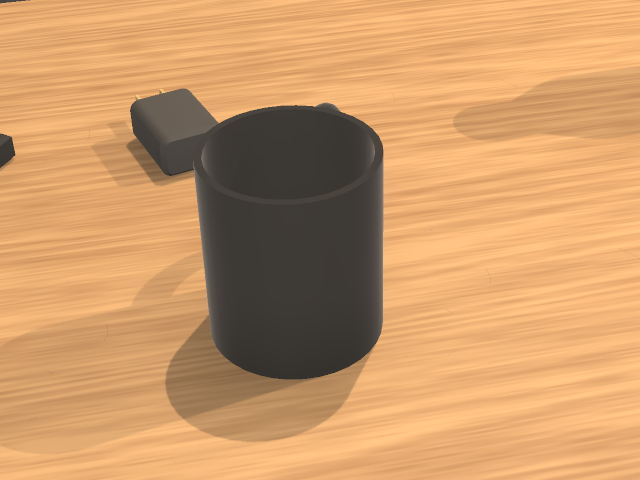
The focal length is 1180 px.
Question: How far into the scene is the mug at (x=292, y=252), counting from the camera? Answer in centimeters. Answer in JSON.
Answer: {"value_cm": 40.0}

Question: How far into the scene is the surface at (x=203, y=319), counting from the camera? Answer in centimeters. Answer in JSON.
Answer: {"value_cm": 46.4}

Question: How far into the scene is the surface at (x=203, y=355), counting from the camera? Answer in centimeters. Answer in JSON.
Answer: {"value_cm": 44.6}

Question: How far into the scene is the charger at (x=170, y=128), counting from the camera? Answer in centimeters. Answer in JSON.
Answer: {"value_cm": 54.3}

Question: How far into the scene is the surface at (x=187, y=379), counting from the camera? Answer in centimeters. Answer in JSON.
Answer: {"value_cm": 43.5}

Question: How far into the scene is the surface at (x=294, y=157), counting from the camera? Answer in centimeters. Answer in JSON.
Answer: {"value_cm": 45.3}

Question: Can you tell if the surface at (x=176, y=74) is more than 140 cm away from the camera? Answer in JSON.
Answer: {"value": false}

